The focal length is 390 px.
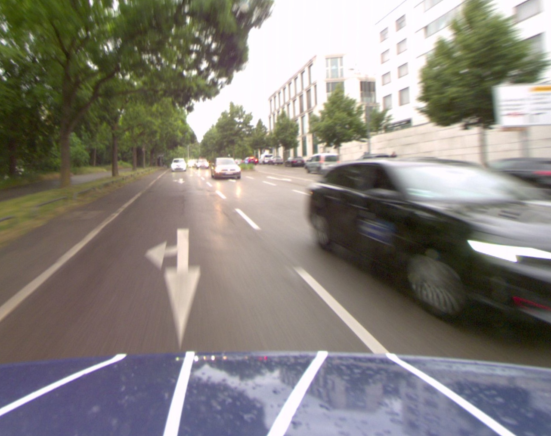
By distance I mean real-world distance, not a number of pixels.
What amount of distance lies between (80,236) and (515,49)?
21.5m

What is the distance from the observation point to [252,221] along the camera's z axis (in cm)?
1002

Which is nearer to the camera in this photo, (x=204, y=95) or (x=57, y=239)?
(x=57, y=239)

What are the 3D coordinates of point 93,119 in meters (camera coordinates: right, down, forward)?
(-10.39, -5.49, 20.21)

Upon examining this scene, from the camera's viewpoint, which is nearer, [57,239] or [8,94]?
[57,239]

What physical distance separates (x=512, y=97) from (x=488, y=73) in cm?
320

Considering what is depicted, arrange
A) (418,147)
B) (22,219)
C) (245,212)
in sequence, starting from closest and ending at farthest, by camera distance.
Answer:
1. (22,219)
2. (245,212)
3. (418,147)

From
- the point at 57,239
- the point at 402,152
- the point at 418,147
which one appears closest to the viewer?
the point at 57,239

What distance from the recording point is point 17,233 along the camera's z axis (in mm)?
7467

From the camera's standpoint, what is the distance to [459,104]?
21.5m

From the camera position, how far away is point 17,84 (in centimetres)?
1918

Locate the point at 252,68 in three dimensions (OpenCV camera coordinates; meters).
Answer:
(-0.87, -5.21, 13.32)

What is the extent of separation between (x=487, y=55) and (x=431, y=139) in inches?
597

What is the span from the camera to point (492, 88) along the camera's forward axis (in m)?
21.1

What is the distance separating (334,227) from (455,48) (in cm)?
2039

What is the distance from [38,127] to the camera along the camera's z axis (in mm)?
22711

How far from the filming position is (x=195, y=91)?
62.8 ft

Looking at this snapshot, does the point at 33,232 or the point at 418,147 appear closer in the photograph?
the point at 33,232

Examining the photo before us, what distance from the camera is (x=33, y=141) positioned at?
2295cm

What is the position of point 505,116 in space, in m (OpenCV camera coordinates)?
(10.37, -4.90, 20.61)

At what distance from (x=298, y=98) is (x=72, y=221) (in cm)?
6857

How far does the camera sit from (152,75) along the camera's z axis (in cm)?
1737

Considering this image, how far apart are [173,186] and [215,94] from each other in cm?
597
